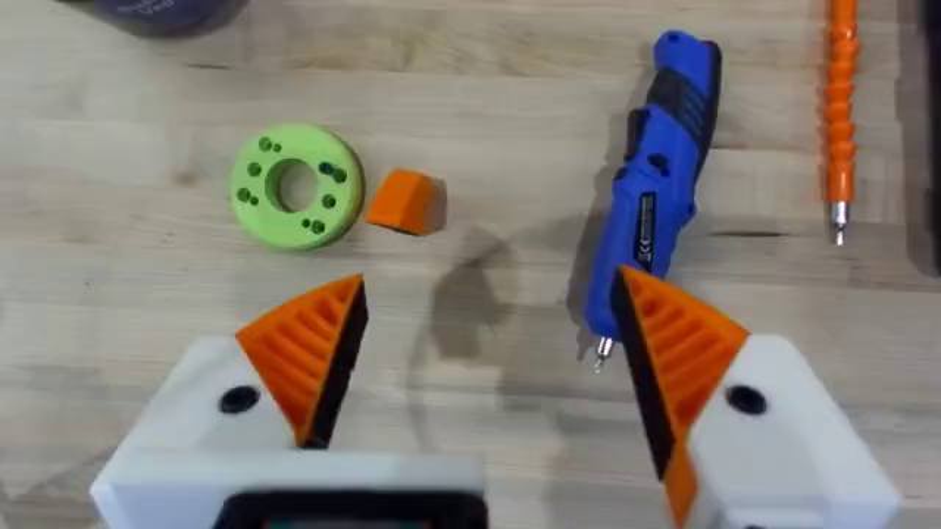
Does a 0.07 m opening suffice to grasp the green disc at (288, 144) across its width? (Y/N) Answer: N
Depth to the blue screwdriver at (671, 127), please. Answer: 0.339 m
What's the 3D distance the green disc at (288, 144) to the blue screwdriver at (671, 127)? Answer: 0.255 m
